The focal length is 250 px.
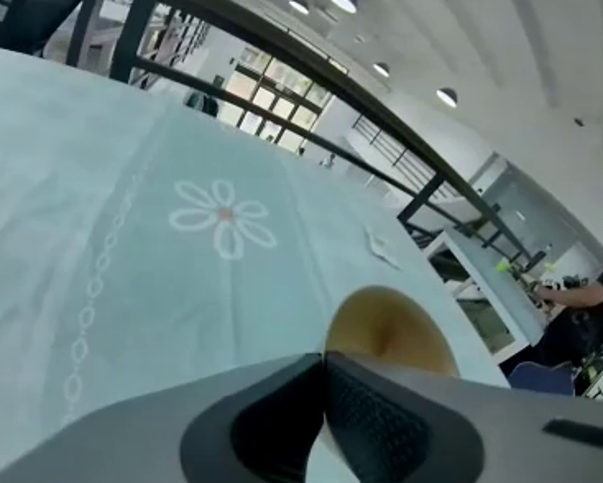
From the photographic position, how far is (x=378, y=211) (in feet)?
2.378

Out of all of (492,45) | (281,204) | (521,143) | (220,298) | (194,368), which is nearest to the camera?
(194,368)

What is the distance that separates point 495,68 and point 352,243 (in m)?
5.901

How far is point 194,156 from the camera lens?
39.4cm

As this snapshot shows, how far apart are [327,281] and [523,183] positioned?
232.33 inches

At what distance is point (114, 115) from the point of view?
34.5 cm

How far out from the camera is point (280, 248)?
0.349m

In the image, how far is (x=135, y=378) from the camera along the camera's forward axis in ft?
0.497

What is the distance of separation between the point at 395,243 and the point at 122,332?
1.907 ft

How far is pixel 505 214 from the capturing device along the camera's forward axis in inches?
167.86

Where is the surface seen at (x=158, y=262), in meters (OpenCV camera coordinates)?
(-0.143, 0.021, 0.231)

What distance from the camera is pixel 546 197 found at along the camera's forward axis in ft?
11.732

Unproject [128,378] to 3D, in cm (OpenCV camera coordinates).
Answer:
(-12.6, 9.9, 14.9)

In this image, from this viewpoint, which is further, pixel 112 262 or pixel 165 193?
pixel 165 193

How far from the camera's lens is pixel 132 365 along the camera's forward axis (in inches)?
6.17

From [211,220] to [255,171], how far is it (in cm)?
19.7

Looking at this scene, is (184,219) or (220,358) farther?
(184,219)
